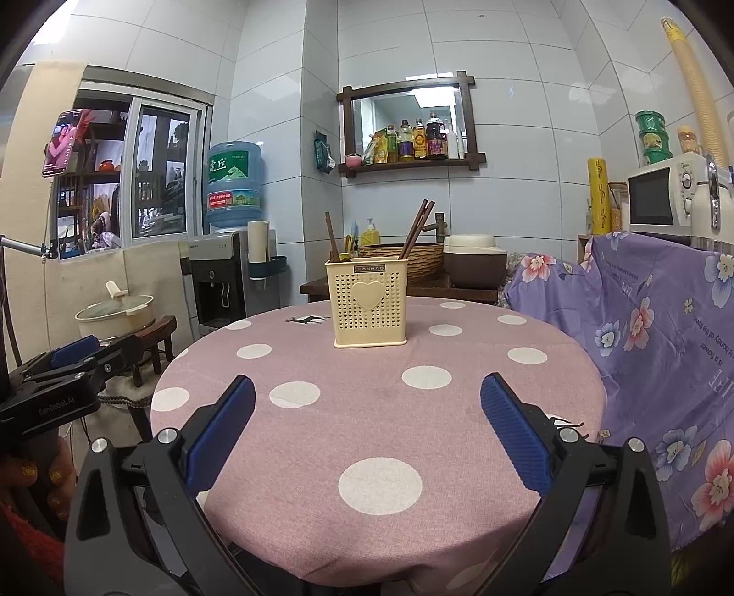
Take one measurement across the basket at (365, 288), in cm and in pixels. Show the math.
Actual size ≈ 12.8 cm
Edge pixels: (331, 303), (405, 300)
Size in pixels = √((405 − 331)² + (303 − 300)²) = 74 px
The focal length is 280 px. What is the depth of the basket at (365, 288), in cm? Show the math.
Depth = focal length × actual size / size in pixels = 280 × 12.8 / 74 = 48.4 cm
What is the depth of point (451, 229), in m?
1.341
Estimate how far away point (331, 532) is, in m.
0.148
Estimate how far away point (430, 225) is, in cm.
125.3
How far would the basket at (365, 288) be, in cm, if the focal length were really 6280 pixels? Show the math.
Depth = focal length × actual size / size in pixels = 6280 × 12.8 / 74 = 1086.3 cm
